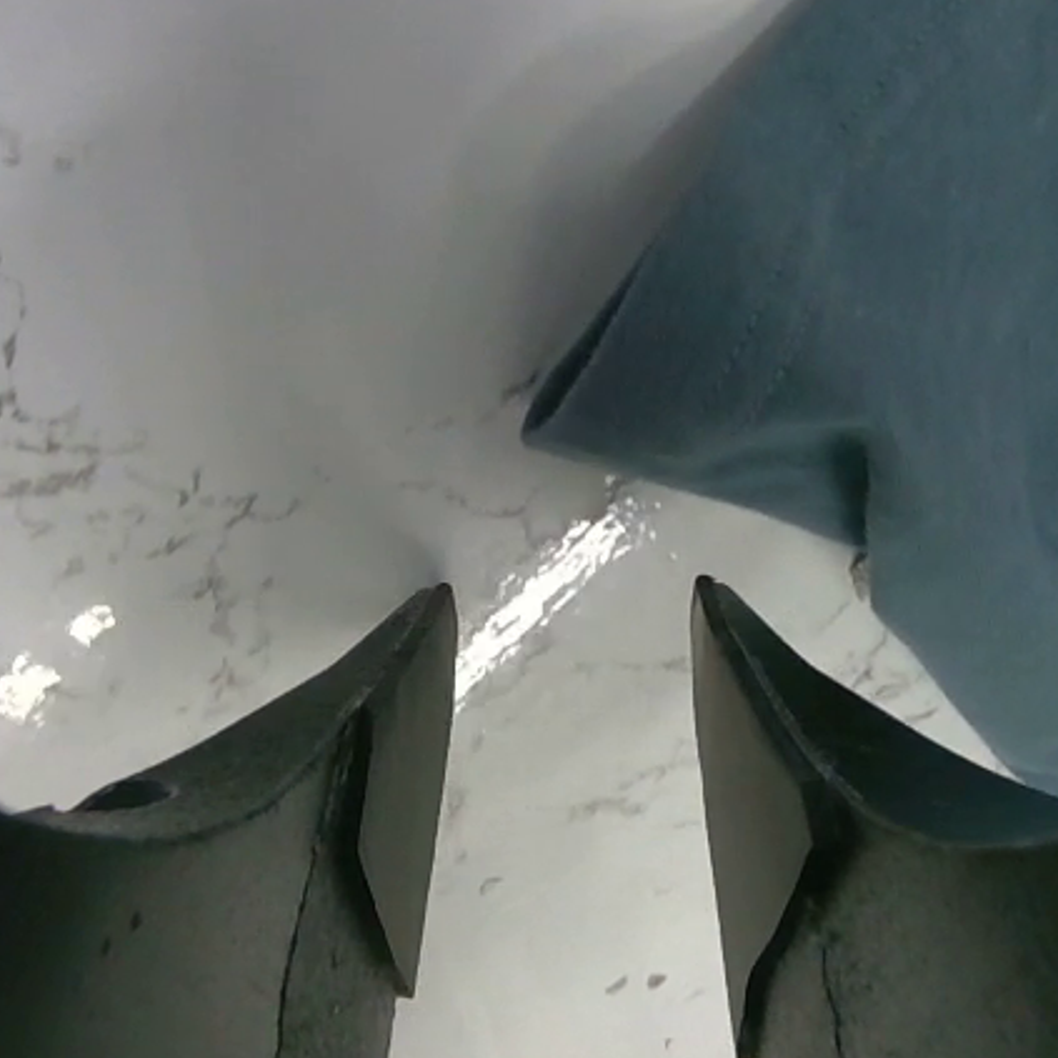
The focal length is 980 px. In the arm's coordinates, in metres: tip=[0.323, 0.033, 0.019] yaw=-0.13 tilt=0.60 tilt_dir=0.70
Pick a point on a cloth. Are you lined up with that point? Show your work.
Cloth: pixel (996, 308)
Spot straight below the gripper: (539, 576)
Offset right in the picture: about 0.088 m
Offset up in the picture: about 0.034 m
Picture right, in the arm's axes = (cos(yaw), sin(yaw)) = (cos(-0.13), sin(-0.13)) = (0.992, -0.130)
Picture up, in the arm's axes = (-sin(yaw), cos(yaw)) = (0.130, 0.992)
Move = offset right * picture right + offset up * picture up = 0.088 * (0.992, -0.130) + 0.034 * (0.130, 0.992) = (0.092, 0.022) m
Goal = tip + move = (0.323, 0.033) + (0.092, 0.022) = (0.415, 0.055) m
Length of the move = sqrt(0.092^2 + 0.022^2) = 0.095 m
Lined up (within 0.02 m)? 0.095 >= 0.02, so no
